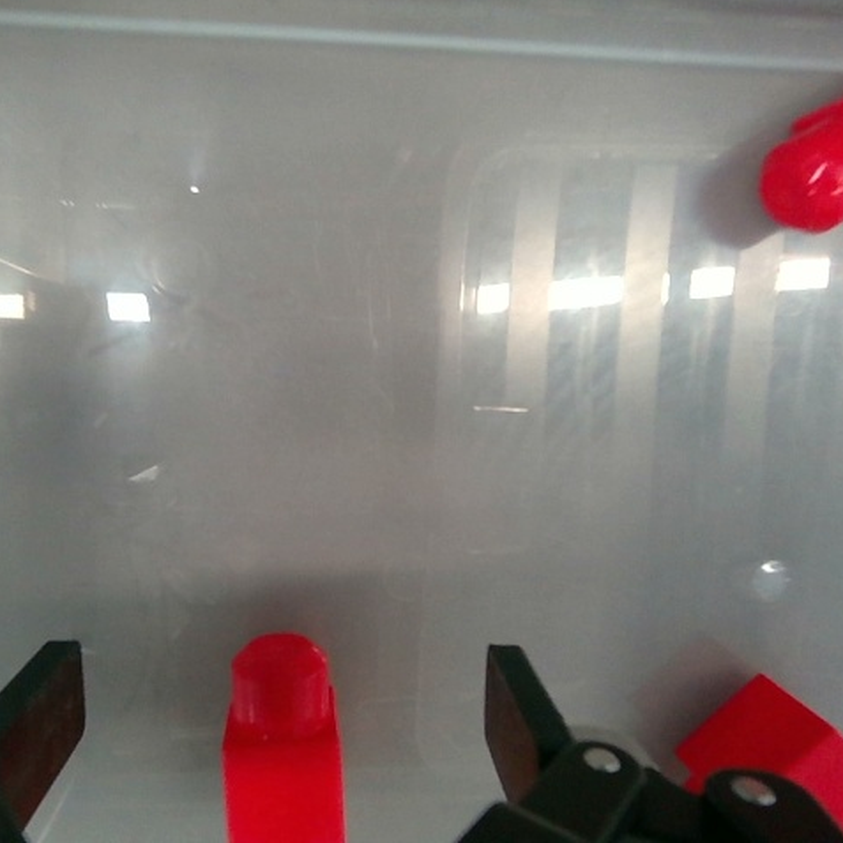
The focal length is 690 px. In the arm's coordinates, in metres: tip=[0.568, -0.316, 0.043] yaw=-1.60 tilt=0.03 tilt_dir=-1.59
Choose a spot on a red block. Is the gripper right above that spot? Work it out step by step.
Red block: pixel (283, 737)
Going straight down, the gripper lands at: (287, 645)
Error right in the picture ≈ -0.001 m
Error up in the picture ≈ -0.020 m
Picture right, in the arm's axes = (cos(yaw), sin(yaw)) = (cos(-1.60), sin(-1.60)) = (-0.029, -1.000)
Picture up, in the arm's axes = (-sin(yaw), cos(yaw)) = (1.000, -0.029)
Move = error right · picture right + error up · picture up = -0.001 · (-0.029, -1.000) + (-0.020) · (1.000, -0.029) = (-0.020, 0.002) m
New position = tip + move = (0.568, -0.316) + (-0.020, 0.002) = (0.548, -0.314) m
Length of the move = √((-0.020)² + 0.002²) = 0.02010 m
Lined up (within 0.02 m)? 0.02010 ≥ 0.02, so no
